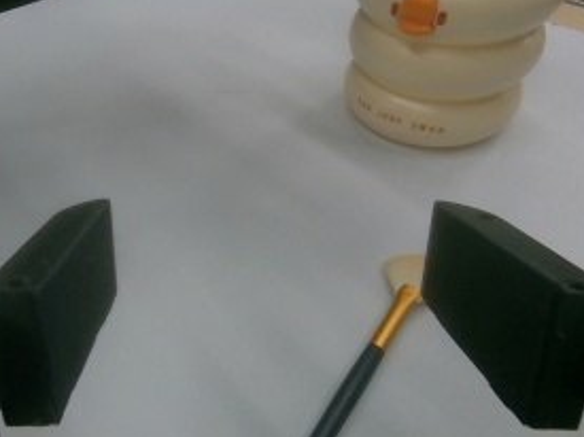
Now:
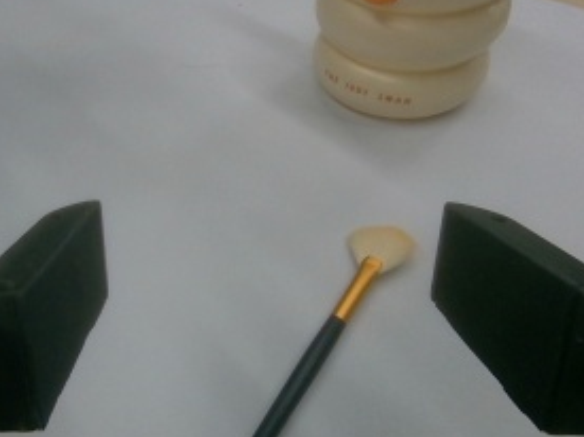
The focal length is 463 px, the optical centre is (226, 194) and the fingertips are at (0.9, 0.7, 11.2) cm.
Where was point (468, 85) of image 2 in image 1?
[501, 116]
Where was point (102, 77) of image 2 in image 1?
[135, 100]
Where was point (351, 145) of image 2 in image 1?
[384, 172]
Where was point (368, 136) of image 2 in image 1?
[401, 164]
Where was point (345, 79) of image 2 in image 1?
[378, 108]
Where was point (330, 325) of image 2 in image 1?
[369, 353]
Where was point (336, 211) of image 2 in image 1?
[370, 238]
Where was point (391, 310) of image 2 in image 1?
[429, 340]
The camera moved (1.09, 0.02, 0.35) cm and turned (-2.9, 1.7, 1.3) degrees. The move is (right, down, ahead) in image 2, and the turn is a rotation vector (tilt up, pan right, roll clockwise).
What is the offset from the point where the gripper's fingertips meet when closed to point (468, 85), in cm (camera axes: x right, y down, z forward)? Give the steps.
Match in image 1: (501, 116)
Lens distortion: small, but the parallax is too slight for a reliable depth
Depth by eye ≈ 25.6 cm
Right of the camera = (x - centre x) * depth / focal length = (468 - 226) * 25.6 / 463 = 13.4 cm
Down from the camera = (y - centre y) * depth / focal length = (85 - 194) * 25.6 / 463 = -6.0 cm
Offset = (right, down, depth) - fingertips = (13.4, -6.0, 25.6) - (0.9, 0.7, 11.2) = (12.5, -6.7, 14.4) cm
Is that point where the fingertips would close? no
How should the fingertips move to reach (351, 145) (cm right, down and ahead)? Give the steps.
Match in image 1: (384, 172)
Lens distortion: small
With the camera's turn undone = (384, 172) rotated by (2.9, -1.7, -1.3) degrees = (369, 145)
Parallax in x = 369 - 351 = 18 px
Pixels from centre = 369 - 226 = 143 px
Depth = (focal length * move right - pixels from centre * move ahead) / parallax = (463 * 1.09 - 143 * 0.35) / 18 = (504.67 - 50.05) / 18 = 454.62 / 18 = 25.3 cm
Right of the camera = (x - centre x) * depth / focal length = (351 - 226) * 25.3 / 463 = 6.8 cm
Down from the camera = (y - centre y) * depth / focal length = (145 - 194) * 25.3 / 463 = -2.7 cm
Offset = (right, down, depth) - fingertips = (6.8, -2.7, 25.3) - (0.9, 0.7, 11.2) = (5.9, -3.4, 14.1) cm
Is that point where the fingertips would close? no
